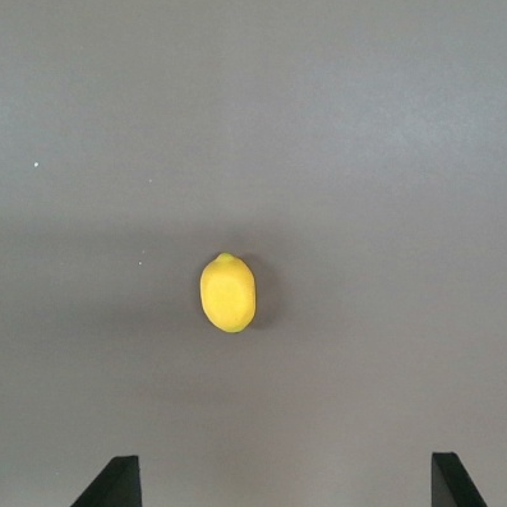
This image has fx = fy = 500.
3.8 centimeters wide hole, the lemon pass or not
No
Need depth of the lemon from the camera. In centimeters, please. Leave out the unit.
54.5
